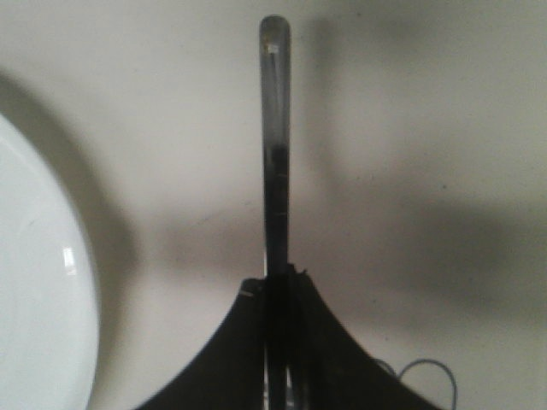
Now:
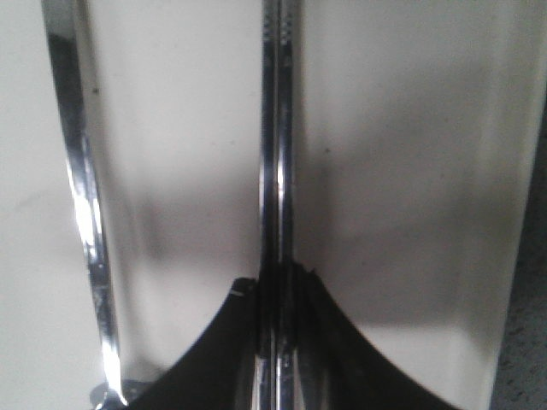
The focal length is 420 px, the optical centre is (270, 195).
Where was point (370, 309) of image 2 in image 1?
[471, 314]
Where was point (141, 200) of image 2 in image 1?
[296, 216]
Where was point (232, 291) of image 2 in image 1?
on the gripper
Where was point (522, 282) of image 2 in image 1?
out of view
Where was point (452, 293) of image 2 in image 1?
[536, 301]
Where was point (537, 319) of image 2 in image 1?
out of view
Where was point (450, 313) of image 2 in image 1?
[535, 318]
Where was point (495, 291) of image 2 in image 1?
out of view
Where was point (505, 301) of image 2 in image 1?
out of view
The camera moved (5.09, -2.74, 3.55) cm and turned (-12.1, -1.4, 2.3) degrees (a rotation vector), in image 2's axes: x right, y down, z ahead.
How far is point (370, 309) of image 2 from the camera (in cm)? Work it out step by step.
In image 1: (471, 314)
Lens distortion: small
With the camera's turn undone = (471, 314) rotated by (12.1, 1.4, -2.3) degrees = (479, 215)
Disparity in x = 479 - 370 = 109 px
Pixels from centre = 479 - 270 = 209 px
Depth = (focal length × move right - pixels from centre × move ahead) / disparity = (420 × 5.09 - 209 × 3.55) / 109 = (2137.8 - 741.95) / 109 = 1395.85 / 109 = 12.8 cm
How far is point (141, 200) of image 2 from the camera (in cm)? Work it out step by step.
In image 1: (296, 216)
Lens distortion: small
With the camera's turn undone = (296, 216) rotated by (12.1, 1.4, -2.3) degrees = (306, 125)
Disparity in x = 306 - 141 = 165 px
Pixels from centre = 306 - 270 = 36 px
Depth = (focal length × move right - pixels from centre × move ahead) / disparity = (420 × 5.09 - 36 × 3.55) / 165 = (2137.8 - 127.8) / 165 = 2010 / 165 = 12.2 cm
